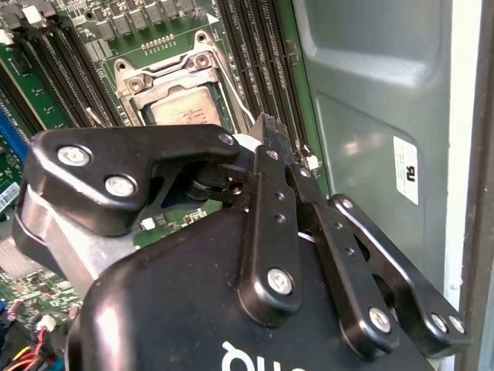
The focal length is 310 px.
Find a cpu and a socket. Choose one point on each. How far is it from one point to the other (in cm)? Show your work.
Cpu: at (181, 107), depth: about 21.5 cm
Socket: at (132, 81), depth: about 20.3 cm
Difference in the image plane: about 3.4 cm
Depth difference = 21.5 - 20.3 = 1.2 cm
Straight-line distance = sqrt(difference in the image plane^2 + depth difference^2) = sqrt(3.4^2 + 1.2^2) = 3.6 cm
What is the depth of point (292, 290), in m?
0.069
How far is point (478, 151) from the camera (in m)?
0.093
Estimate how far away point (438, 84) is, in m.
0.103
